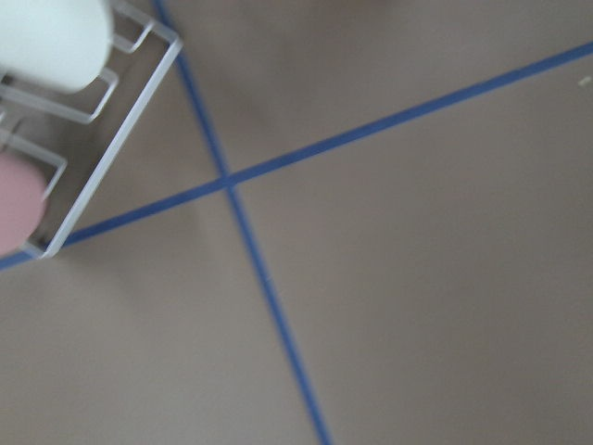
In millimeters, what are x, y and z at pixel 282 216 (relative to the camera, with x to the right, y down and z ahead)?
(-13, -7, 364)

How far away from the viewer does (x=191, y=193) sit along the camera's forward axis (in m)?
0.370

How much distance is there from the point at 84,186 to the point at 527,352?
0.395m

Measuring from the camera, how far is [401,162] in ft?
1.176

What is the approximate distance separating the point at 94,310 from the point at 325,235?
211 mm

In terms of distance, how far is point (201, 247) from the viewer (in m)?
0.369

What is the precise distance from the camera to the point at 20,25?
23.8 cm

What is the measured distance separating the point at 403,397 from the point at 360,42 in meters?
0.298

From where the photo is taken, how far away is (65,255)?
1.237 ft

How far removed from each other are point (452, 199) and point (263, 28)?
0.706ft

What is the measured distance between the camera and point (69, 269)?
0.376 metres

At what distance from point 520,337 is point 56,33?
39.5 centimetres

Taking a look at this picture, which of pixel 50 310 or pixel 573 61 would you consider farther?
pixel 50 310

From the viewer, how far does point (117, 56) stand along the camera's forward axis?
372 mm

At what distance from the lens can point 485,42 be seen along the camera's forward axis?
0.355 m

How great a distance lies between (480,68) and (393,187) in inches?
4.78

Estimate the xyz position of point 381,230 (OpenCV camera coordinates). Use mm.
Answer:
(70, 4, 358)

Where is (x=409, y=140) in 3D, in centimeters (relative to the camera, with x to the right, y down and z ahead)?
(9.3, -7.0, 35.8)

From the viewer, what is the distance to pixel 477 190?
0.354 meters
